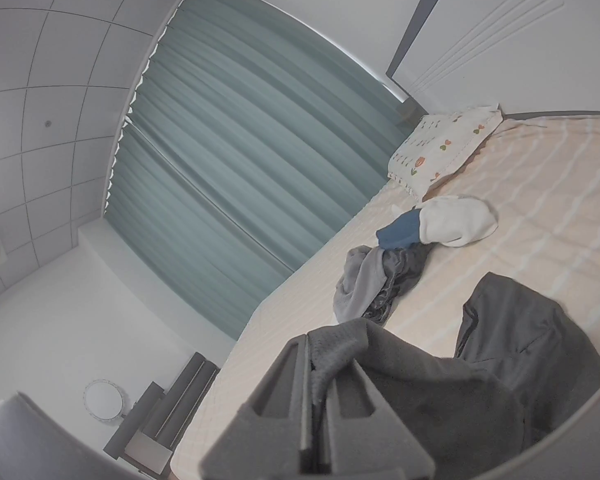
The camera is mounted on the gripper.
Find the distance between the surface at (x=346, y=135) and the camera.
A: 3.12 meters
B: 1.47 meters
B

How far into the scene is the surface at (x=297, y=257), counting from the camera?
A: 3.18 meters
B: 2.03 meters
B

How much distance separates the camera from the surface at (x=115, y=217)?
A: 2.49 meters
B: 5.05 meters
A

